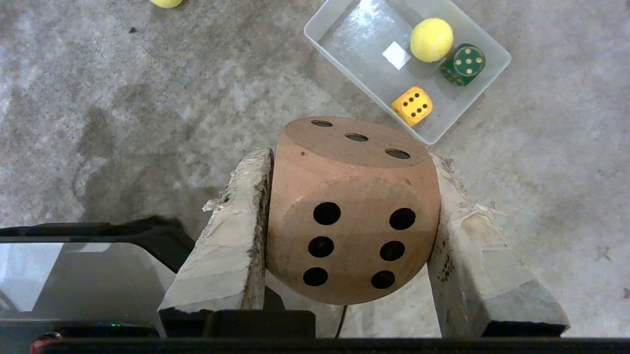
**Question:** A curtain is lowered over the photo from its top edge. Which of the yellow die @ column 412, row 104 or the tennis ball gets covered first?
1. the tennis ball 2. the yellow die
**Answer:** 1

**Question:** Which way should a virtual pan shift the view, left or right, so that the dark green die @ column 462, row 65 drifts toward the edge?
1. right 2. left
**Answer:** 2

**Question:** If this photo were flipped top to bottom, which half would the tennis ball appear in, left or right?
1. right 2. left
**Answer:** 1

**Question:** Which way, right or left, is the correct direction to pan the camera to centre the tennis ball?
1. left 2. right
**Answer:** 2

